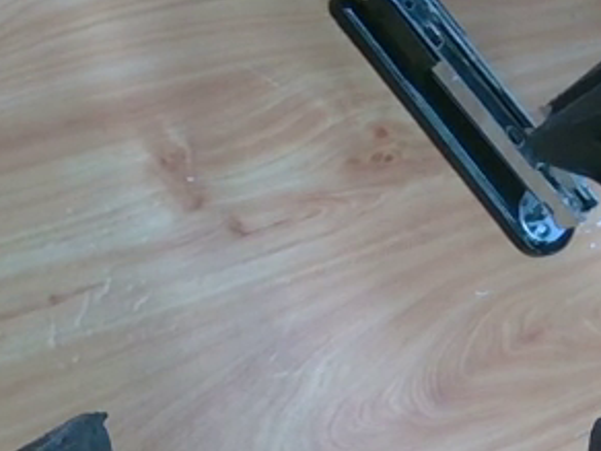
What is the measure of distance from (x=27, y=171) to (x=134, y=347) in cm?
7.5

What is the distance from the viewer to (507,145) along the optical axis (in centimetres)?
38.7

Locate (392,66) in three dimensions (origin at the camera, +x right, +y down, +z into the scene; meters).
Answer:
(0.040, -0.067, 0.390)

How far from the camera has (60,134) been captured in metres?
0.343

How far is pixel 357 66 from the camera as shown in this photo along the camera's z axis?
392 millimetres

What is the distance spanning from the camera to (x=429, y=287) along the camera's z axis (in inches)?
15.43

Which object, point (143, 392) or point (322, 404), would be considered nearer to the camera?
point (143, 392)

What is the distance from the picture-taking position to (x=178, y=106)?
361 mm

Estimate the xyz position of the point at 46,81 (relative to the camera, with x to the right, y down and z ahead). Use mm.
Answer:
(-93, -52, 344)

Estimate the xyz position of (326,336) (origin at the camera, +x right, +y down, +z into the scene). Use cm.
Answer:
(1.1, 4.7, 37.2)

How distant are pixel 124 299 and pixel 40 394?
4.7 centimetres

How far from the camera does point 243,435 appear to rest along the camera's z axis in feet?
1.161

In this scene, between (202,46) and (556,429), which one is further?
(556,429)

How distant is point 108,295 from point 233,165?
2.85 inches

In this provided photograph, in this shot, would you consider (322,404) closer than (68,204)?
No

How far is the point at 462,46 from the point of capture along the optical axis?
38.0 centimetres

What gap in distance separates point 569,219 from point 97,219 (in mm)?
206

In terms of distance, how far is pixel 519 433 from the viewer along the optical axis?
0.400m

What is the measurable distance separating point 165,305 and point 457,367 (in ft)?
0.441

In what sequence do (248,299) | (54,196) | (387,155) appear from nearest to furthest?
1. (54,196)
2. (248,299)
3. (387,155)

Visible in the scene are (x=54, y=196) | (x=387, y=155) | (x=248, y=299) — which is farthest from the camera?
(x=387, y=155)

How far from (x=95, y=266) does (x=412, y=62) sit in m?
0.156

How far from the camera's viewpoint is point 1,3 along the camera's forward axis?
342mm
